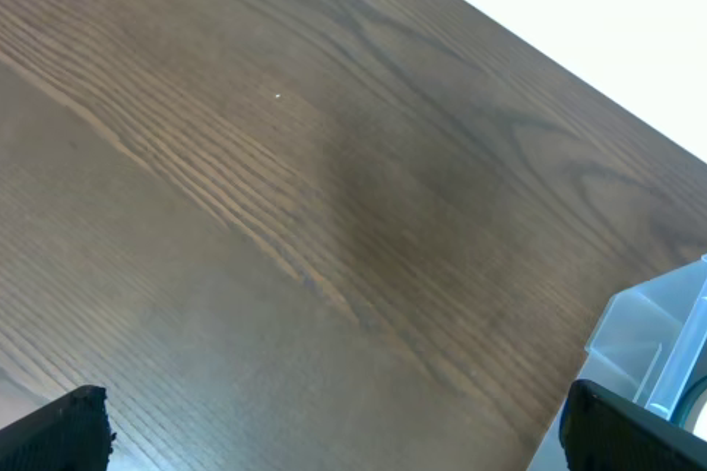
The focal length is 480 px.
<question>gripper pushed 0.2 m where it points... still short of the container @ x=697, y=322?
A: No
B: Yes</question>
<answer>A</answer>
<question>L/R offset to the container from the tips?
A: 0.229 m right
B: 0.229 m left</question>
<answer>A</answer>
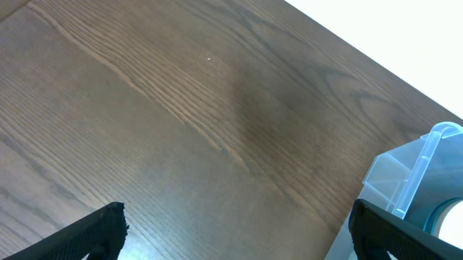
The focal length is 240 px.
<question>gripper pushed 0.3 m where it points... still short of the container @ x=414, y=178?
A: No
B: Yes</question>
<answer>A</answer>
<question>L/R offset to the container from the tips?
A: 0.223 m right
B: 0.223 m left</question>
<answer>A</answer>
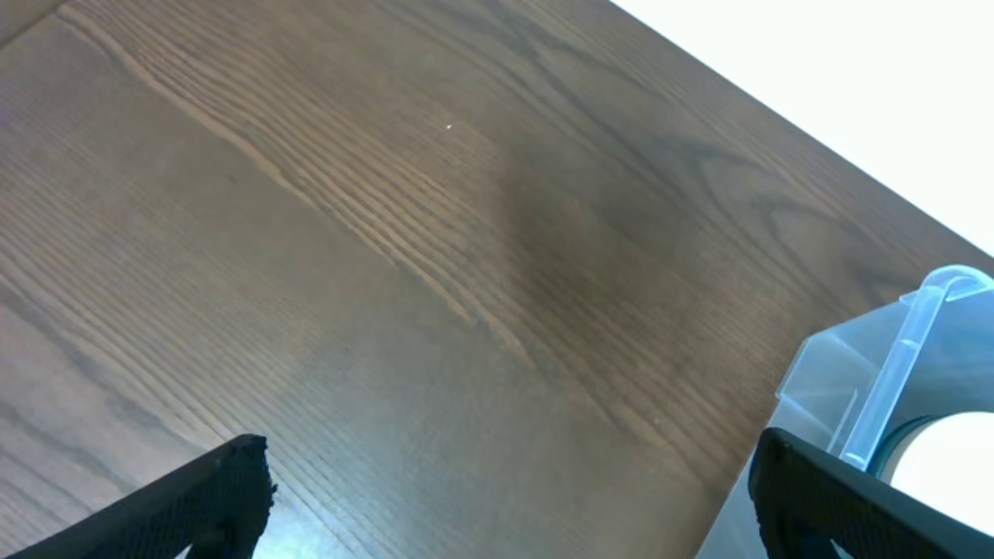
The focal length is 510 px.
<question>gripper pushed 0.12 m where it points... still short of the container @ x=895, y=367?
A: Yes
B: No</question>
<answer>A</answer>
<question>L/R offset to the container from the tips?
A: 0.229 m left
B: 0.229 m right</question>
<answer>B</answer>
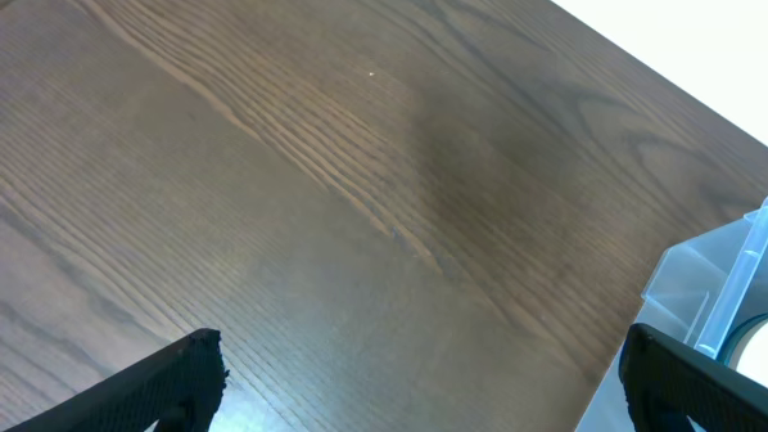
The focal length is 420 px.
<question>gripper pushed 0.1 m where it points... still short of the container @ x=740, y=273?
A: No
B: Yes</question>
<answer>B</answer>
<question>L/R offset to the container from the tips?
A: 0.229 m right
B: 0.229 m left</question>
<answer>A</answer>
